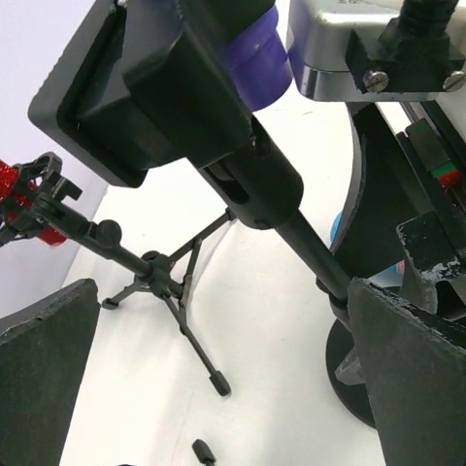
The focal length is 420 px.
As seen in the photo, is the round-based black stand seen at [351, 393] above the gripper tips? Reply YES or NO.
NO.
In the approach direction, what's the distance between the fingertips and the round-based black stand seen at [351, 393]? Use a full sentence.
Only counting the approach direction, the round-based black stand seen at [351, 393] is forward of the fingertip plane by 1.2 inches.
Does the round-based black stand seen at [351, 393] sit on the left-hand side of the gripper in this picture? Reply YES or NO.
NO
